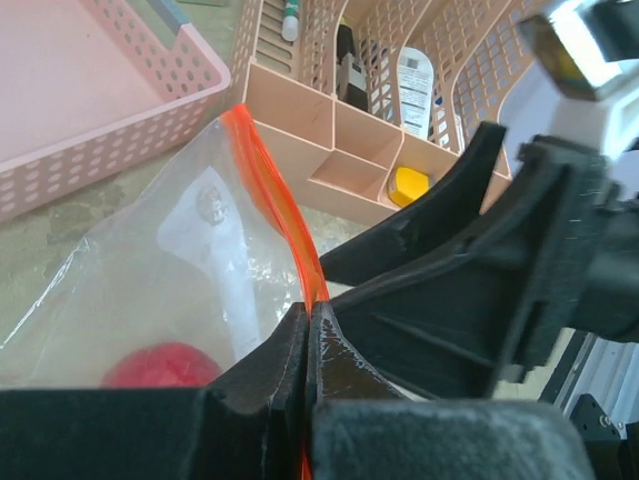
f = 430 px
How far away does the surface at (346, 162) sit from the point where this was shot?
around 42.5 centimeters

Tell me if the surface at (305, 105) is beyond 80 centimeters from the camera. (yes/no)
no

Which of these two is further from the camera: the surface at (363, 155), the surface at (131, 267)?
the surface at (363, 155)

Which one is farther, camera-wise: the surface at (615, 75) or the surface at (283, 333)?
the surface at (615, 75)

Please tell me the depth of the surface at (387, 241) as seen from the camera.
around 22.5 centimeters

